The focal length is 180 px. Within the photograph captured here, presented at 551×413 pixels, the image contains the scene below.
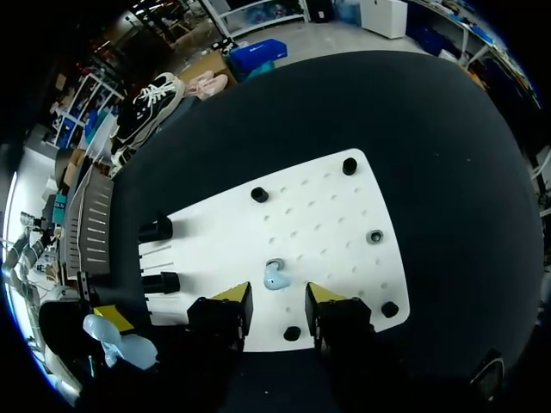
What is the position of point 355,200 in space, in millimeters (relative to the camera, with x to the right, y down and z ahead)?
(62, -13, 138)

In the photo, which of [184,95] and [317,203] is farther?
[184,95]

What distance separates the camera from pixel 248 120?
0.20 meters

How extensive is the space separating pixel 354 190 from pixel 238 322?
12.7cm

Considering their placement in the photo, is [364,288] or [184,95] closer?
[364,288]

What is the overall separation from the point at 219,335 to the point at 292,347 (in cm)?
9.6

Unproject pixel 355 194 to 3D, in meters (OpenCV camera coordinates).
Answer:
(0.063, -0.017, 0.139)

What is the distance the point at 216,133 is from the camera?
0.21 metres

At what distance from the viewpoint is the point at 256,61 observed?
0.81 meters

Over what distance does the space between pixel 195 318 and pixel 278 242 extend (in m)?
0.09

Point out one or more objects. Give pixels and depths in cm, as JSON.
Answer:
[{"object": "light blue earbud", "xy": [274, 274], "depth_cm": 11.4}]

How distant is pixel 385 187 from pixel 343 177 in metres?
0.04

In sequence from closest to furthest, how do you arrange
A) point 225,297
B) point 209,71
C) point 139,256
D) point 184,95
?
point 225,297
point 139,256
point 184,95
point 209,71

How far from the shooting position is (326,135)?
16.4 cm

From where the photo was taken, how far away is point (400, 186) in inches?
5.30

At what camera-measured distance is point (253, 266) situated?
15.0cm

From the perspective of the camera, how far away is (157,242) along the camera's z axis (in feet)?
0.62

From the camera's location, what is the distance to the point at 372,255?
0.13m
